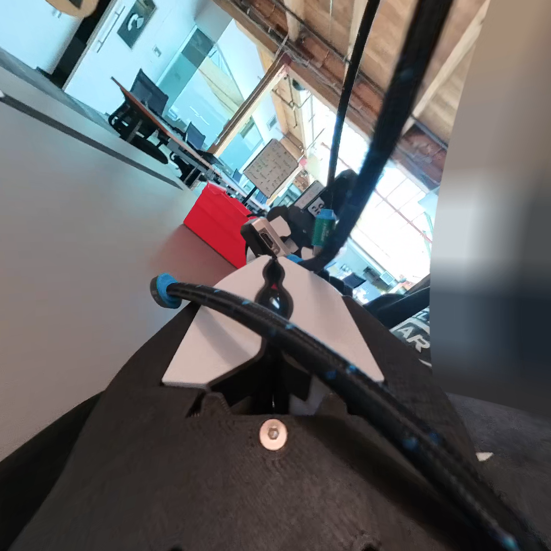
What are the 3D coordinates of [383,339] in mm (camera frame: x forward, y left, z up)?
(76, -35, -21)

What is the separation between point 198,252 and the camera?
0.426 m

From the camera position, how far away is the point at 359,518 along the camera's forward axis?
0.039m

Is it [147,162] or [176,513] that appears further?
[147,162]

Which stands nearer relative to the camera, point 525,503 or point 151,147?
point 525,503

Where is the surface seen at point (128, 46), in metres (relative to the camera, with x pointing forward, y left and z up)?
(3.813, 2.431, 3.785)

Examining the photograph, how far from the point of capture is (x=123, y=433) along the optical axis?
0.174 feet

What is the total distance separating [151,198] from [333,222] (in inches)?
16.58

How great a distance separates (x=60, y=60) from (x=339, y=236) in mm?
5678

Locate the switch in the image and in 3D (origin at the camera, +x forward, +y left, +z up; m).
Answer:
[265,238], at (0.182, 0.008, 0.029)

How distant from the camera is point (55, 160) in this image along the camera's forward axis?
303mm

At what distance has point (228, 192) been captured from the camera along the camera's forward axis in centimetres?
394.1

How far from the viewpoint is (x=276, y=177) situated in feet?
5.285

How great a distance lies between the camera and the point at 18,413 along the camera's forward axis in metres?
0.105

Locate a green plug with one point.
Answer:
(322,229)

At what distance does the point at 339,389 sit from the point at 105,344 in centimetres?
17.0

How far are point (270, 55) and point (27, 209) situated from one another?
5.644 m

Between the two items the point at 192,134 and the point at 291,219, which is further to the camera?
the point at 192,134

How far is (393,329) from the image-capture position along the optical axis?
33.1cm

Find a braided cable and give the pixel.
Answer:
(293,340)
